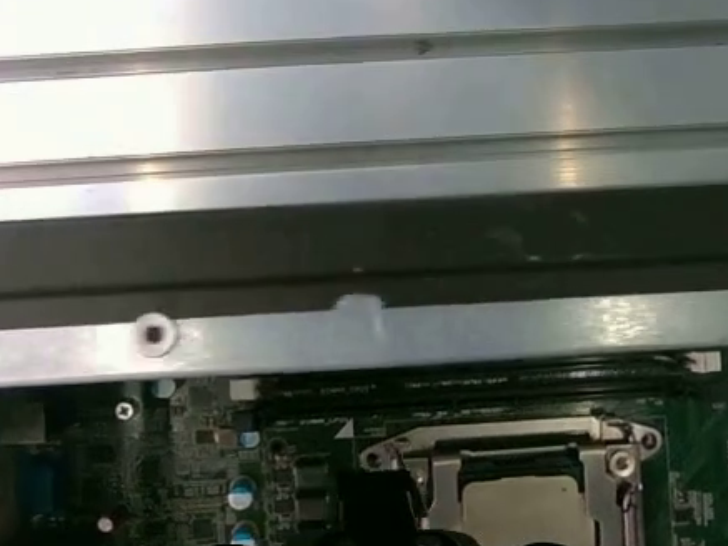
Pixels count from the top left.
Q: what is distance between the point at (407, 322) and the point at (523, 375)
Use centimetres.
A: 16.1 cm
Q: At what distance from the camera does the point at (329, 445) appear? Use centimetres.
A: 22.4 cm
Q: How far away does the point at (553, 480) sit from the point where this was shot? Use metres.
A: 0.222 m
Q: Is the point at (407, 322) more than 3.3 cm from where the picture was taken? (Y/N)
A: Y
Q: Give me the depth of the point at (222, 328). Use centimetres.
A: 7.4 cm
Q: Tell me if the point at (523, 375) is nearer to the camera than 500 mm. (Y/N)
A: Y
